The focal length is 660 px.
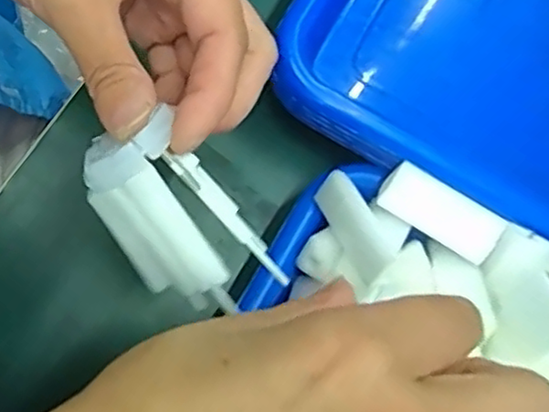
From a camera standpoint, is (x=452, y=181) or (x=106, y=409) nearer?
(x=106, y=409)

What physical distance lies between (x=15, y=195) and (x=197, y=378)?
0.566ft

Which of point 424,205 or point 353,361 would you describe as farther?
point 424,205

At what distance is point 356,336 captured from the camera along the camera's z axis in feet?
0.586

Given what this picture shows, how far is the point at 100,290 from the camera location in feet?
1.029

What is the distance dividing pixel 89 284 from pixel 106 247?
20 millimetres

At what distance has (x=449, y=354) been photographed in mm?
199

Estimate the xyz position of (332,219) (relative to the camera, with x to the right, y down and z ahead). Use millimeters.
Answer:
(21, 5, 284)

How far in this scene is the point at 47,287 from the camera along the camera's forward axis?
30.8cm

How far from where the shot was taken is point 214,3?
0.211m

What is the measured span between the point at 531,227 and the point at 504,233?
0.010 m

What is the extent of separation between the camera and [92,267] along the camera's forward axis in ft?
1.032

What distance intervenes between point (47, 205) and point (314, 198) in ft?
0.416

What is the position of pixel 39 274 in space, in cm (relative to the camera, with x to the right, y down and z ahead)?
(-11.3, 3.4, 30.8)

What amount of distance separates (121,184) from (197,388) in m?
0.069

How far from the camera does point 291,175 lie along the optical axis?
0.331m

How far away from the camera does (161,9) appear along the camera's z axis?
0.246 m

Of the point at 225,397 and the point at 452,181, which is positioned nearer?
the point at 225,397

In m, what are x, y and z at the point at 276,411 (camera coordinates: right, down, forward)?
(-0.001, 0.050, 0.172)

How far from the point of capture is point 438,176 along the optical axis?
0.292m

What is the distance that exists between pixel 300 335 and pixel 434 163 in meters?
0.133
